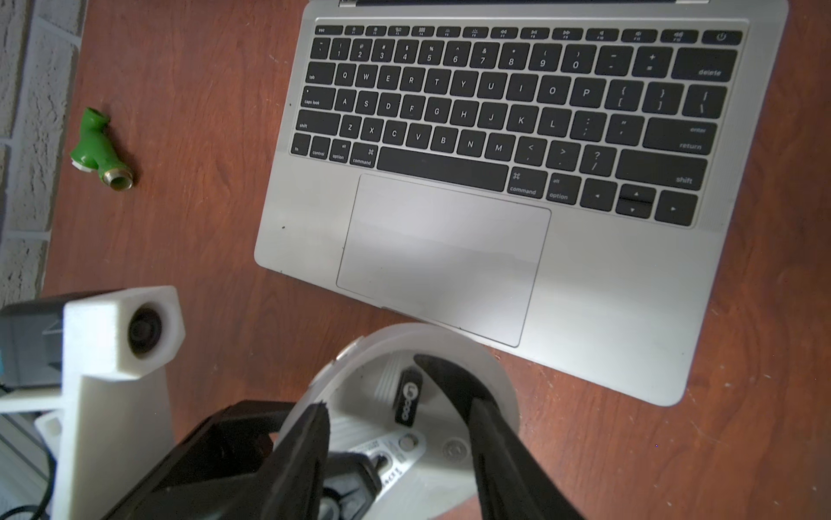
Query: Teleop check — nudging the hand 30 cm forward, would it still be short of the laptop keys near x=494, y=113? True or false?
Result: false
Query: What's the range from the camera to the tiny black receiver near x=409, y=397?
Result: 9.8 cm
Query: how far is the sticker near x=391, y=454 away from the gripper tips
Result: 1.7 cm
Query: I want to point straight at the laptop keys near x=494, y=113. In my camera view, up or down?
Result: up
